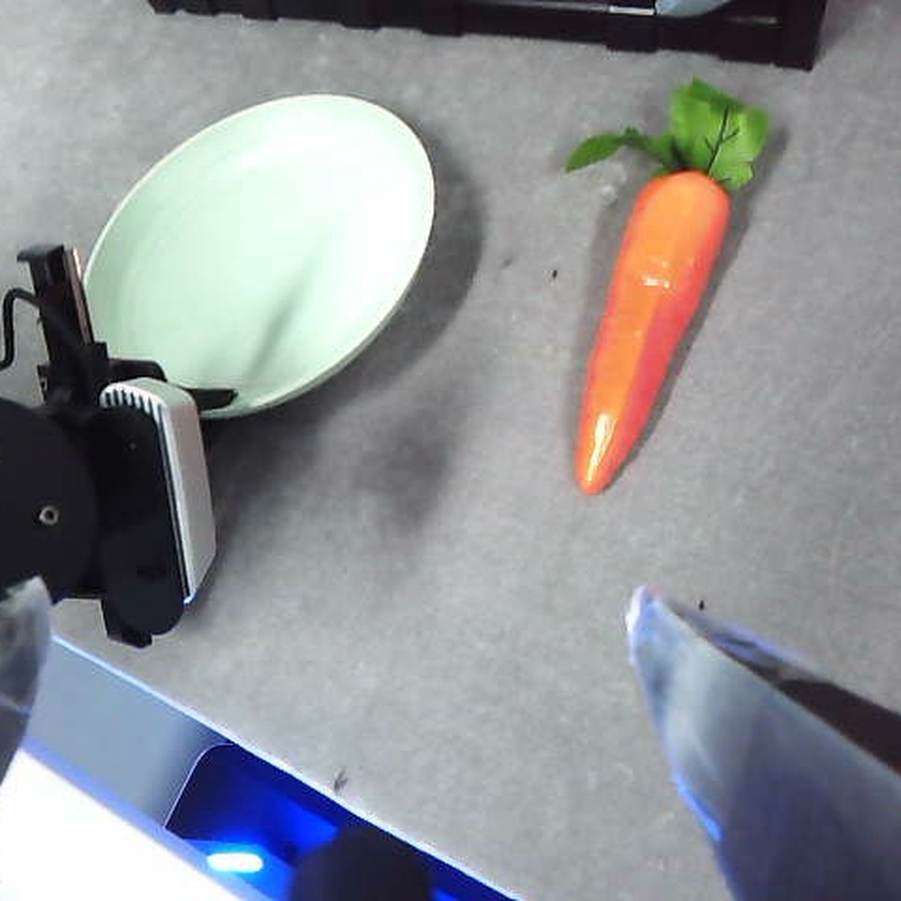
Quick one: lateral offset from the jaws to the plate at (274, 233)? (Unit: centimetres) 4 cm to the left to line up with the plate at (274, 233).
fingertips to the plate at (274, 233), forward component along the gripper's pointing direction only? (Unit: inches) Something like 14 in.
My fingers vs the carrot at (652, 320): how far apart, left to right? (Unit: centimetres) 13 cm to the right, roughly.
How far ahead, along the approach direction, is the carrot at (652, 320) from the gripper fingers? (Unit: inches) Close to 9 in.
